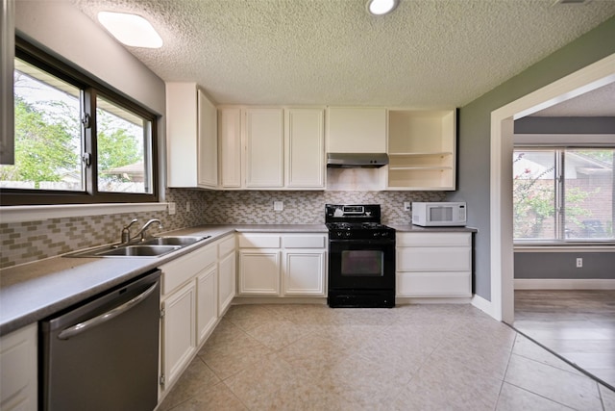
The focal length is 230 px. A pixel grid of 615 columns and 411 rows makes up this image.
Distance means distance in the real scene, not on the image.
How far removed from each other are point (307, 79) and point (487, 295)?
9.41 ft

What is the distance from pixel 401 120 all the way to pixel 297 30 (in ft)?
6.89

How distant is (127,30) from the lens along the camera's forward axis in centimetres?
145

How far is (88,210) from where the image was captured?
1.43 meters

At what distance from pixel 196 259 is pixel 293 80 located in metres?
1.79

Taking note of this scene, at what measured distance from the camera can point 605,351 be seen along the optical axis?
69.6 inches

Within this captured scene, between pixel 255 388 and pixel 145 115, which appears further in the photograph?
pixel 145 115

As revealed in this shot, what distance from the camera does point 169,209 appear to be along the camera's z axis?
230 cm

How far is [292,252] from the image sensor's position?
2561mm

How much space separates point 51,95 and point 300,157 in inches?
80.7

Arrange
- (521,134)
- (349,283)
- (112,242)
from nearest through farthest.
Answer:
1. (112,242)
2. (349,283)
3. (521,134)

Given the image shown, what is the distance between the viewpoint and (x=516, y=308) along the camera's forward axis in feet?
8.34

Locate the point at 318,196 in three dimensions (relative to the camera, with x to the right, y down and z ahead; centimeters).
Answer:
(15, -12, 314)

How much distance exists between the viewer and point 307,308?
8.35 ft

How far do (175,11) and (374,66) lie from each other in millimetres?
1476

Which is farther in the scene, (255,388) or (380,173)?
(380,173)

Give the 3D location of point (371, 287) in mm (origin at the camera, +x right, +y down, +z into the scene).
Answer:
(709, 907, 2564)

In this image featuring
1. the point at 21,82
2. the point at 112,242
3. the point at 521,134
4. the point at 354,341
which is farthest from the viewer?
the point at 521,134

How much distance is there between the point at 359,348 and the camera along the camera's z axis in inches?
72.7

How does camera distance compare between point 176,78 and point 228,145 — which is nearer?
point 176,78

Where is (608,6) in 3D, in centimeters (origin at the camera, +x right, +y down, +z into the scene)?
(179, -118, 137)

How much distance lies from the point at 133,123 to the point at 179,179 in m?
0.59

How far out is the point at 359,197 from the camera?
10.3ft
